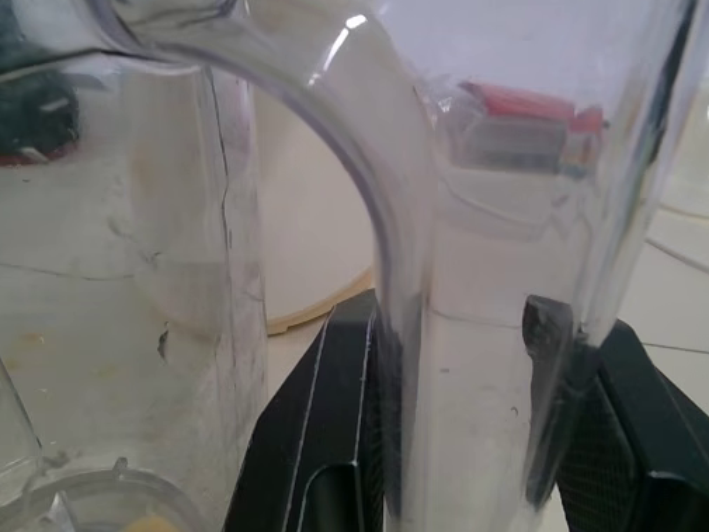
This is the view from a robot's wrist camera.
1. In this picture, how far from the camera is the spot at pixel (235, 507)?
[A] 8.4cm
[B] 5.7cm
B
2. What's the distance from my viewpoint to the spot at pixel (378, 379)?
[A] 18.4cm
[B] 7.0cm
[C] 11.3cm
B
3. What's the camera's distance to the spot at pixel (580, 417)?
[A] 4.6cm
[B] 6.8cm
B
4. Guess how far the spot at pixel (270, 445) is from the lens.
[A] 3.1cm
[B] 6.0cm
B
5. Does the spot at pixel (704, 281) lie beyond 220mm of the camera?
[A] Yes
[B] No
A
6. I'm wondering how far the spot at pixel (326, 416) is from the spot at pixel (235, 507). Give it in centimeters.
1.3cm
